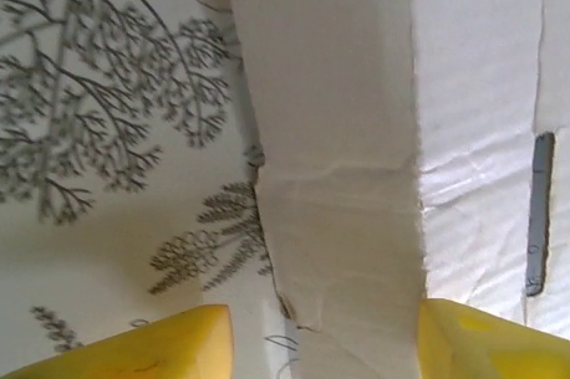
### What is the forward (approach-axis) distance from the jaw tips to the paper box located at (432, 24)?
Roughly 0.8 cm.

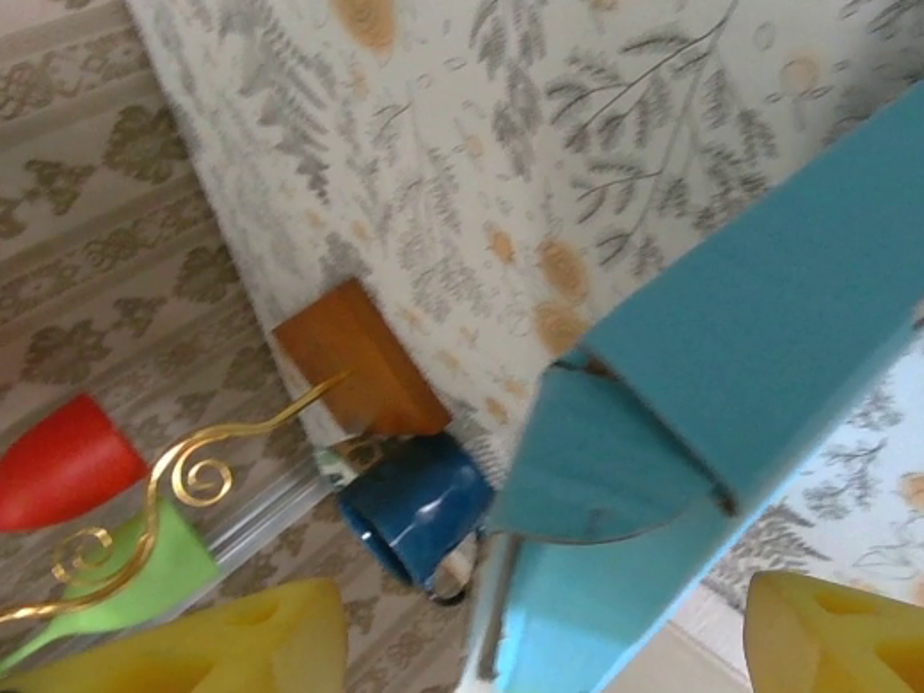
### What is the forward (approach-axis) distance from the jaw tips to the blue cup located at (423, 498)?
Roughly 32.4 cm.

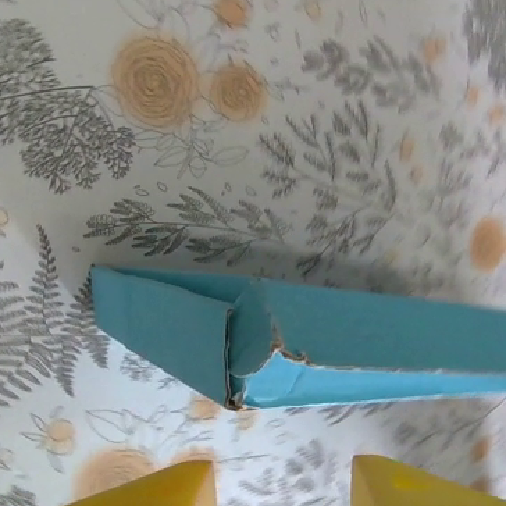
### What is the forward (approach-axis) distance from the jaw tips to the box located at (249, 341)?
Roughly 4.6 cm.

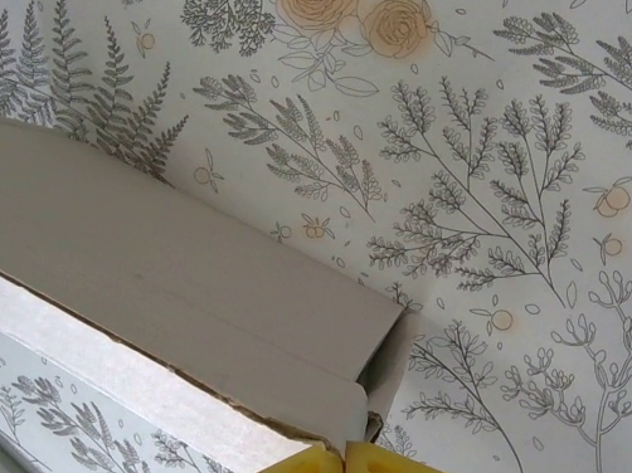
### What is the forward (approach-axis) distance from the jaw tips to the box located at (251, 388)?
Roughly 1.3 cm.

